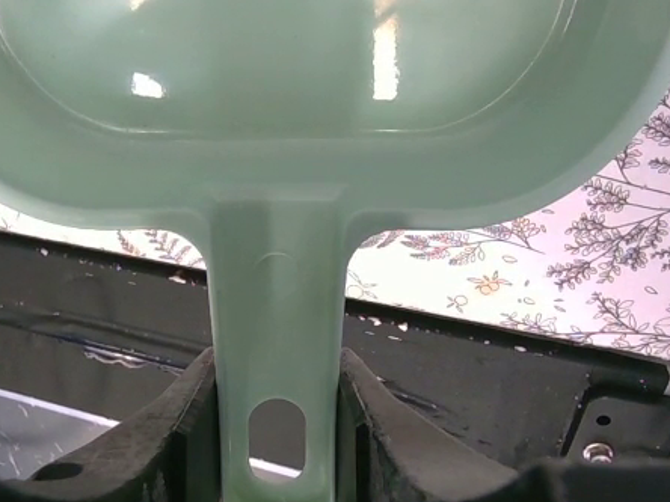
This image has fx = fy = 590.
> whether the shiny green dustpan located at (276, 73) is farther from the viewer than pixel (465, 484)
yes
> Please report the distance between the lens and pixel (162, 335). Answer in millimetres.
343 mm
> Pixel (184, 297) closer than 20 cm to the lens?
no
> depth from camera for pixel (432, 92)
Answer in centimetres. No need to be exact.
13 cm
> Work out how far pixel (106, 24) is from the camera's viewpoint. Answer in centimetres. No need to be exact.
12 cm
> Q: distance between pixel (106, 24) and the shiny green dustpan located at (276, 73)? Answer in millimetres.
37 mm
